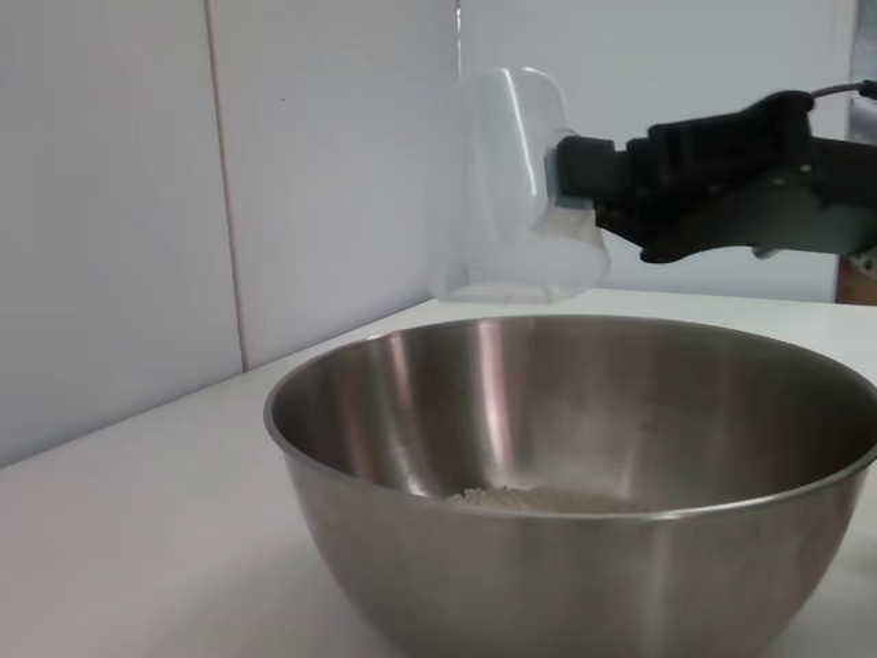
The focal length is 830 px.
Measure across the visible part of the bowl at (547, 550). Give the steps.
Real size: about 17.0 cm
Edges: (293, 486), (861, 486)
Apparent size = 861 - 293 = 568 px
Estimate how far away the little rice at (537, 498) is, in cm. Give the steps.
Real size: about 8.5 cm
Edges: (457, 494), (635, 505)
Apparent size = sqrt((635 - 457)^2 + (505 - 494)^2) = 178 px
Depth = focal length * real size / apparent size = 830 * 8.5 / 178 = 39.6 cm
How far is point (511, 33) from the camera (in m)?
0.905
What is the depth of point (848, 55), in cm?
74.2
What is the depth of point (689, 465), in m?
0.380
